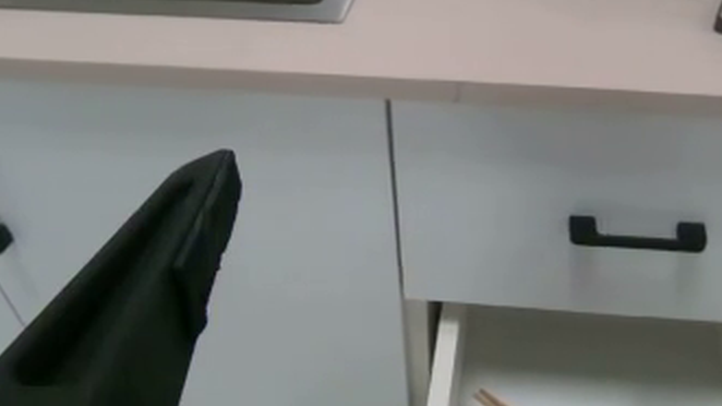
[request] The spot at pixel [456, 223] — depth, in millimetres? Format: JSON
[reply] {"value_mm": 539}
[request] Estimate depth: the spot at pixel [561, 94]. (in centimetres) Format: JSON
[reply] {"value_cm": 43.7}
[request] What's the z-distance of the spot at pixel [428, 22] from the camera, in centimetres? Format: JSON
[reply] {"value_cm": 50.3}
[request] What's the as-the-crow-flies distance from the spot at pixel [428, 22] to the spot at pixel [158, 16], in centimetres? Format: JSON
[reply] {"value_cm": 18.9}
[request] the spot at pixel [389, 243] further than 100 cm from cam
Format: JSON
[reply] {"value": false}
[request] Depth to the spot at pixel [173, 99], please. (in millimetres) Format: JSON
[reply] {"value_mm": 511}
